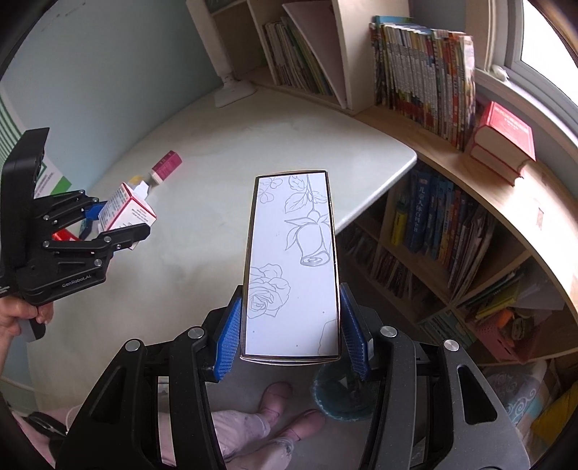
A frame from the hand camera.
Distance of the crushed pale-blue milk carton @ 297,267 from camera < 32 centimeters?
no crushed pale-blue milk carton visible

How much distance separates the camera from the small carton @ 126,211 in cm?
15.2 centimeters

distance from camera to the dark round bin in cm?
63.2 centimeters

